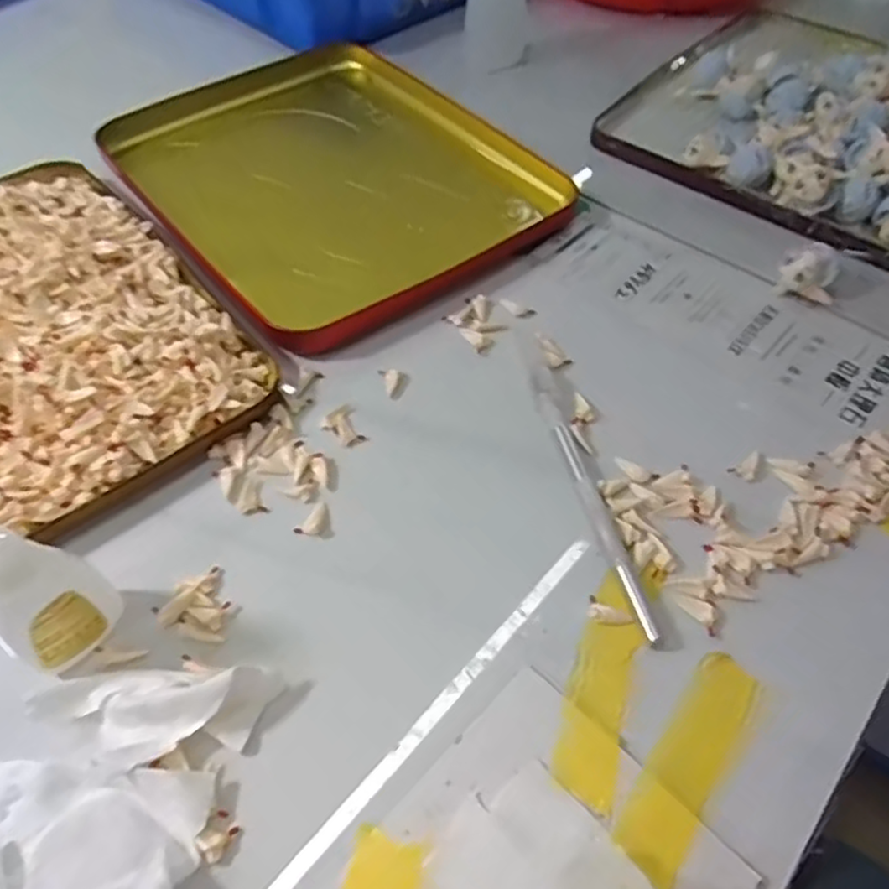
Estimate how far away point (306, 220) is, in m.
0.398
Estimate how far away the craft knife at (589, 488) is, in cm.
27.7
